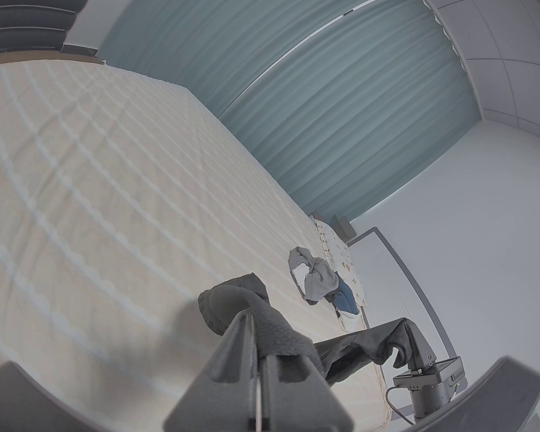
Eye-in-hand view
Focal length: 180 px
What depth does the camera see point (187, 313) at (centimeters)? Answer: 24.5 cm.
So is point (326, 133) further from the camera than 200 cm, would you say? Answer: No.
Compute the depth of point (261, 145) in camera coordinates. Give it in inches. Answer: 61.3 in.
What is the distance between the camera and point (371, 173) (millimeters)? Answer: 1672 mm.
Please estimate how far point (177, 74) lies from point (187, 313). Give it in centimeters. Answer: 183.6 cm.
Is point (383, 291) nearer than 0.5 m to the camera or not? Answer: No.
